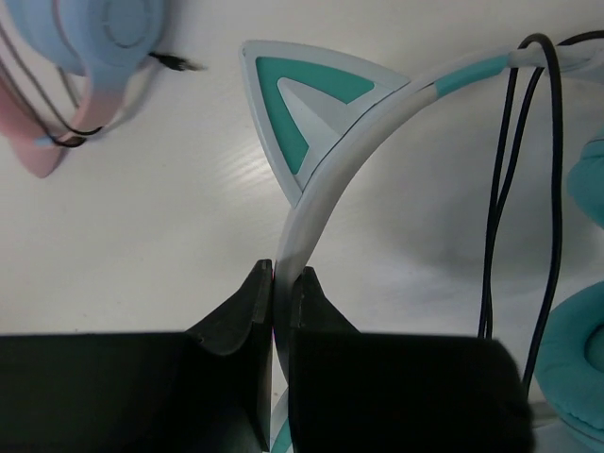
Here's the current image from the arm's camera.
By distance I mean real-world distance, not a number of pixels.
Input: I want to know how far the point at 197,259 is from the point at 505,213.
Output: Best guess: 0.23 metres.
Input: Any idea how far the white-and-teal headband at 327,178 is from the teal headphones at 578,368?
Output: Roughly 0.14 metres in a straight line.
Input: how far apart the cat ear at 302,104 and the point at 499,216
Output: Around 0.17 metres, point to point.
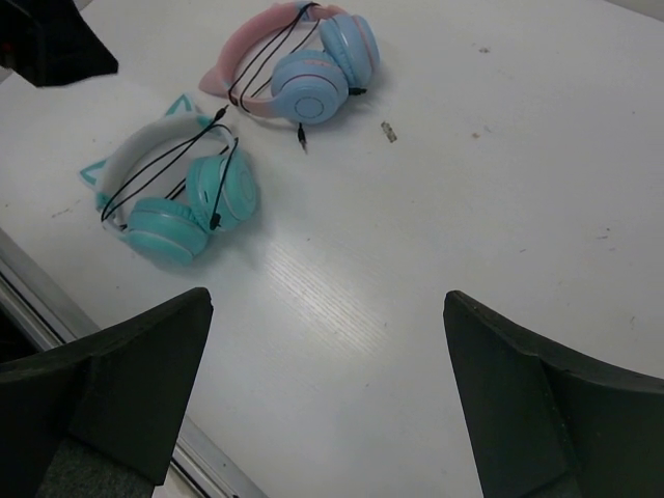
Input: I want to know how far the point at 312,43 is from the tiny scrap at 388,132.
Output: Best guess: 0.18 metres.
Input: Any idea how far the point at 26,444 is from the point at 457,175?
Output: Roughly 0.45 metres in a straight line.
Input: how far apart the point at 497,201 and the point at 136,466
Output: Around 0.42 metres, point to point.
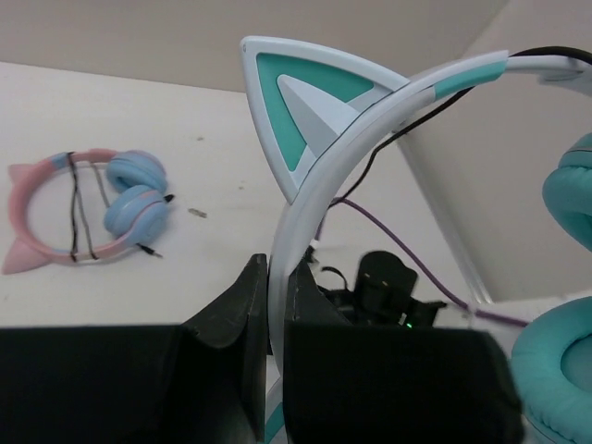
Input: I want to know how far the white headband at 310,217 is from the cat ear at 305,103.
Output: Best guess: 0.04 metres.
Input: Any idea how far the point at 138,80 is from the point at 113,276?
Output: Roughly 0.41 metres in a straight line.
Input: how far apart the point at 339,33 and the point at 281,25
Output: Around 0.13 metres, point to point.
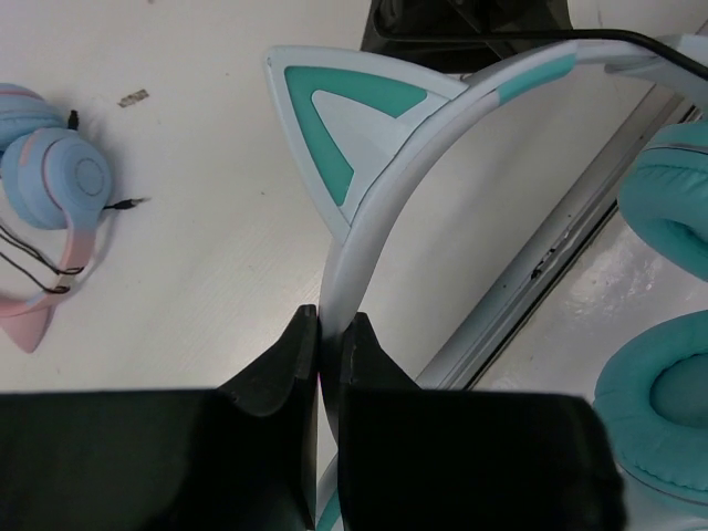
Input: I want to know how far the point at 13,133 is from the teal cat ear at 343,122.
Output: Best guess: 0.38 metres.
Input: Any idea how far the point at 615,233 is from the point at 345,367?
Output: Roughly 0.38 metres in a straight line.
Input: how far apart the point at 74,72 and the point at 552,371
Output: Around 0.54 metres, point to point.
